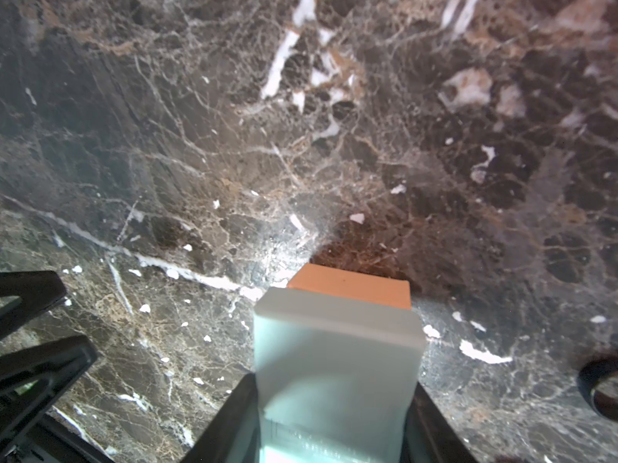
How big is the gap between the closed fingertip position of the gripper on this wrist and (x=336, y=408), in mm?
18

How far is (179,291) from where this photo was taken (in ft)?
0.514

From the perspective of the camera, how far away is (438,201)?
0.336 ft

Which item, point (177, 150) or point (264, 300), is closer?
point (264, 300)

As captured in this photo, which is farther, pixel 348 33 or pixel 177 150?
pixel 177 150

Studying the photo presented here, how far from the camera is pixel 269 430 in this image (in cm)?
8.4

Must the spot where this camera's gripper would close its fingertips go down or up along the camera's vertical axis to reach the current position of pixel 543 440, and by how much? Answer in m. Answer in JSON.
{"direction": "down", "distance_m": 0.037}

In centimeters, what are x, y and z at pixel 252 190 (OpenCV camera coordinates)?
(-2.6, -1.8, 12.6)

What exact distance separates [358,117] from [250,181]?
0.056 m

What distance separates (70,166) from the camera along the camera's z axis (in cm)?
15.8

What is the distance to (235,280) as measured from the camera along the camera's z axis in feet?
0.467

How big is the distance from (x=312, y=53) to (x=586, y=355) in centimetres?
15.8

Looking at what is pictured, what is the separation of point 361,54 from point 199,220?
10.5 centimetres

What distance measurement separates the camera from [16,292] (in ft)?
0.420

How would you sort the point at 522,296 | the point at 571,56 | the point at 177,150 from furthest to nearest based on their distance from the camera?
the point at 177,150, the point at 522,296, the point at 571,56

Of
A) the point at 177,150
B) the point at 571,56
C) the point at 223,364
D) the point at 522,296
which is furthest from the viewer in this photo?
the point at 223,364

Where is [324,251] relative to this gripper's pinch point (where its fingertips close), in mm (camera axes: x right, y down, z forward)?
(2, -44, 29)

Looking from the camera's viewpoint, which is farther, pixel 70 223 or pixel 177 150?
pixel 70 223

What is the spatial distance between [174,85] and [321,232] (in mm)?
93

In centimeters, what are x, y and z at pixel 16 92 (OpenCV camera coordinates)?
(-16.3, -7.3, 15.7)

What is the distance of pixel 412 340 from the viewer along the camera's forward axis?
69mm

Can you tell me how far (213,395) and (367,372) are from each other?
0.141 m

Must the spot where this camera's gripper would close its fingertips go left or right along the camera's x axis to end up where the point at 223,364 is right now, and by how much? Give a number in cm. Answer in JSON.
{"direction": "left", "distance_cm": 5.8}

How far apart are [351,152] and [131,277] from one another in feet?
0.494

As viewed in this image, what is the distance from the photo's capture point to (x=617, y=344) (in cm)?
9.4

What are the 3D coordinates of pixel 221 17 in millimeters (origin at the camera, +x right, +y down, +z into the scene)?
(-36, -83, 112)

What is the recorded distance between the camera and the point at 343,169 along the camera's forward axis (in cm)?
11.1
